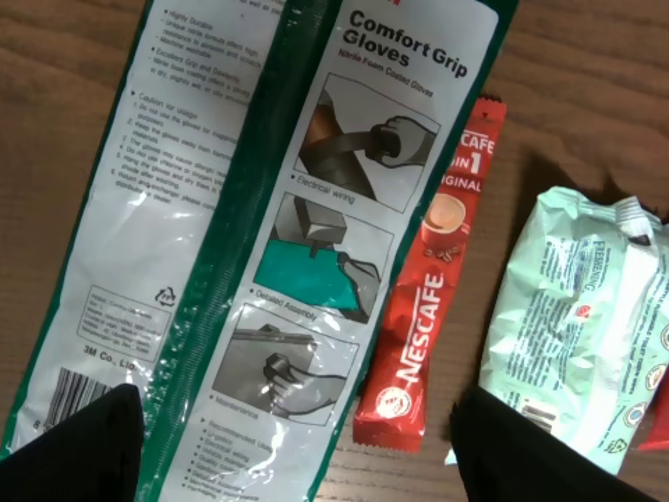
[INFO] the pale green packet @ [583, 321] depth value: 19.7 cm.
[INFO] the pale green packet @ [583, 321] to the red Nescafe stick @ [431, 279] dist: 6.6 cm.
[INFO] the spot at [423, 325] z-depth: 19.5 cm.
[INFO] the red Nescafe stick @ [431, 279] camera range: 19.5 cm.
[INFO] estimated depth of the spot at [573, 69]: 20.3 cm.
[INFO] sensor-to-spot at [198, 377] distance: 18.2 cm.
